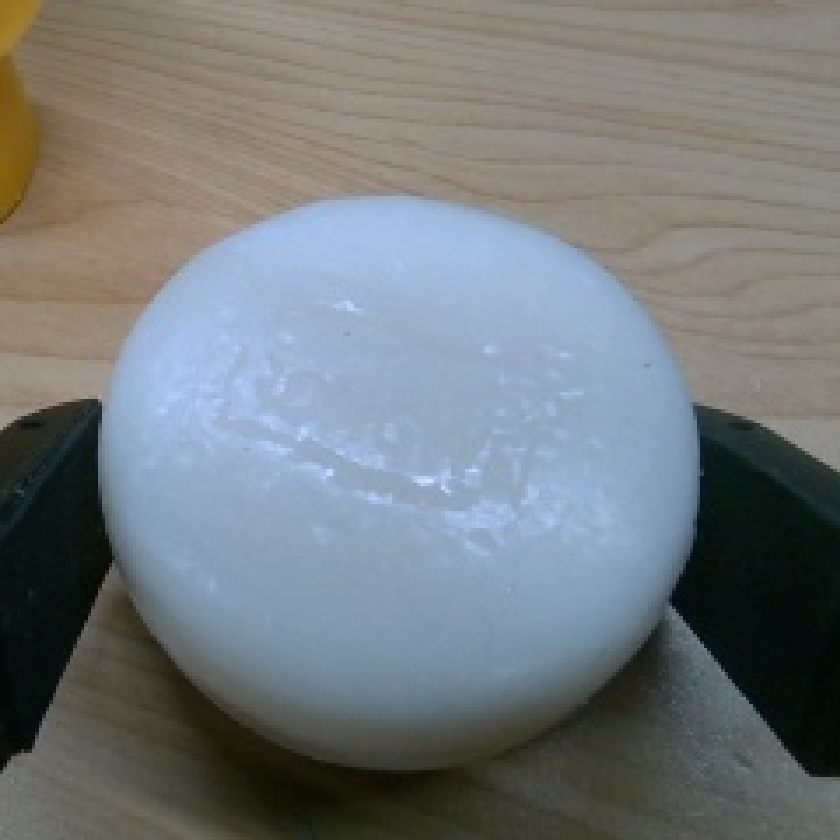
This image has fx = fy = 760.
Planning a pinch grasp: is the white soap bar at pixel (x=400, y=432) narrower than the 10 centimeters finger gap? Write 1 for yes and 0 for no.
1

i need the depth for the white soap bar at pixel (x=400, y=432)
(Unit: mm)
71 millimeters

